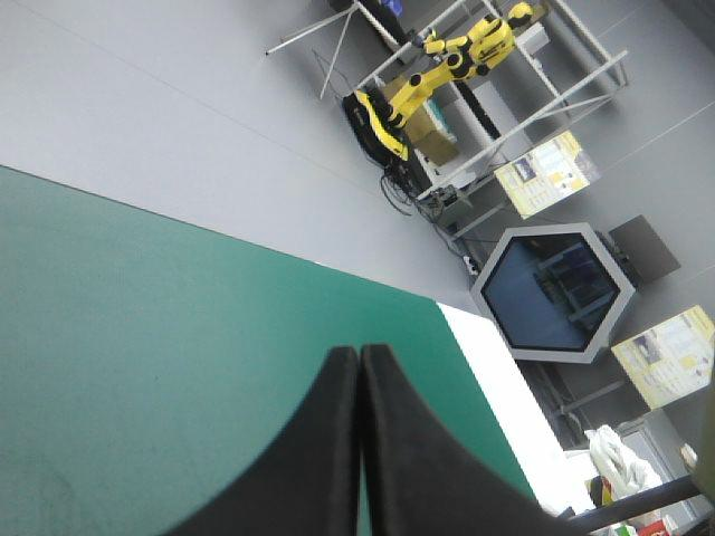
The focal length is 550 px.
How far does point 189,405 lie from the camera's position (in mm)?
435

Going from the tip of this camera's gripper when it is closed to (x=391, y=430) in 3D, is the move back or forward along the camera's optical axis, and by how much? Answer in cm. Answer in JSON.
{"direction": "back", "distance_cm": 3.8}

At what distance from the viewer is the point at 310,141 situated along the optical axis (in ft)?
11.621

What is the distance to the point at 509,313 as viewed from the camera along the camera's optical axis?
4047 mm

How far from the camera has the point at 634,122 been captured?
13.869 ft

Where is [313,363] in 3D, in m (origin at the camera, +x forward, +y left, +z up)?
(0.602, 0.044, -0.134)

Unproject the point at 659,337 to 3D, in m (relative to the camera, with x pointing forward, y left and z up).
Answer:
(3.671, -2.013, -0.642)

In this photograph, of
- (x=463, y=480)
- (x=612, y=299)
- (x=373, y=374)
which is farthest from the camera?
(x=612, y=299)

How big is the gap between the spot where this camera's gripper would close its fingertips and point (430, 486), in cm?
5.3

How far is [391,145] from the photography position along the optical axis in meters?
4.413

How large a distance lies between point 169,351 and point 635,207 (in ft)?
14.050

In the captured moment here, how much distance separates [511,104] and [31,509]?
4.772 m

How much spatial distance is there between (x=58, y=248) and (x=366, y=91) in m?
4.291

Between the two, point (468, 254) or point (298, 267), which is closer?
point (298, 267)

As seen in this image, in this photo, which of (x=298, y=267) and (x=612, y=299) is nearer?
(x=298, y=267)

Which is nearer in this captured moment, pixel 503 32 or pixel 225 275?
pixel 225 275

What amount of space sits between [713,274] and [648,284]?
0.391m

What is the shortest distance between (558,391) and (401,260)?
62.01 inches

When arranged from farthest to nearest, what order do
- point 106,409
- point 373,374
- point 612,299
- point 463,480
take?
point 612,299 → point 106,409 → point 373,374 → point 463,480

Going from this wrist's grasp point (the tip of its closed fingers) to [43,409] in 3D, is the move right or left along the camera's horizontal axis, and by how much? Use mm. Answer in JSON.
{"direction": "left", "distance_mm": 192}

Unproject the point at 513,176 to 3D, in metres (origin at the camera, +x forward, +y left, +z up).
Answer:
(4.472, -1.291, 0.513)

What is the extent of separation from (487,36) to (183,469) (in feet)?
12.600

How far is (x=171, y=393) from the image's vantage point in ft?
1.406

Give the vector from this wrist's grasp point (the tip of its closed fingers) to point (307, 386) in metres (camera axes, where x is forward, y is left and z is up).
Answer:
(0.452, 0.049, -0.120)

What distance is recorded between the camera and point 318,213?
304.0 centimetres

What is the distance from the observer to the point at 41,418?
339 mm

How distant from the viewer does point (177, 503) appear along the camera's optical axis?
38.1cm
